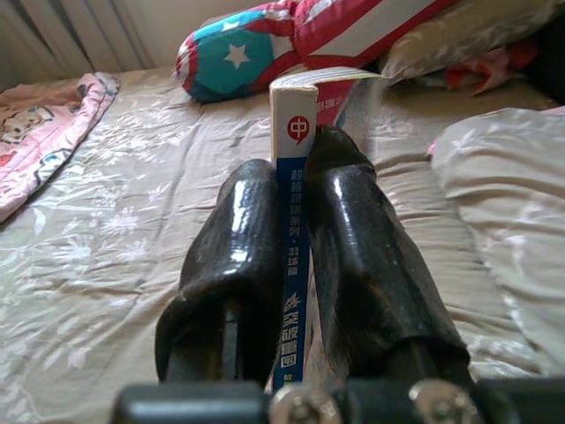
distance from the surface at x=101, y=226 to the surface at x=150, y=141 (mm): 340
distance from the thin book @ x=293, y=202 to the surface at x=433, y=237 (mm): 577
distance from the surface at x=173, y=254 to the surface at x=199, y=90 (mm): 644
distance from the surface at x=199, y=69 to the surface at x=479, y=374 (mm): 1017
lens-to-surface at x=433, y=237 distance (mm): 599
farther from lens, the surface at x=199, y=90 or the thin book @ x=293, y=202: surface at x=199, y=90
the surface at x=173, y=254 distance to camera (mm): 657
